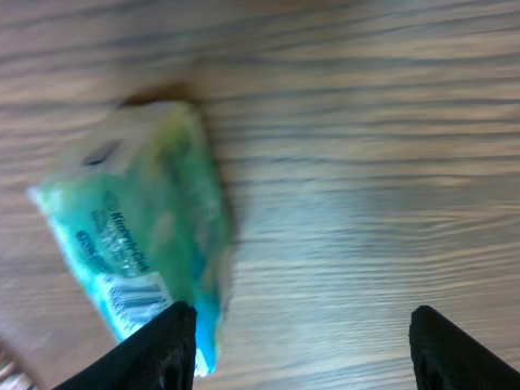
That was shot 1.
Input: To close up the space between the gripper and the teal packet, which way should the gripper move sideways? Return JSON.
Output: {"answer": "left"}
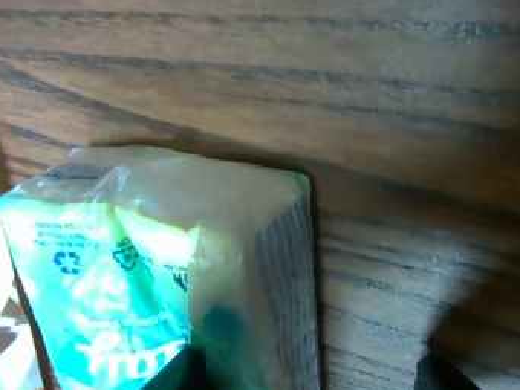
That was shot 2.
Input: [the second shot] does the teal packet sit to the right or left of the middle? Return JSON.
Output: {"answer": "left"}
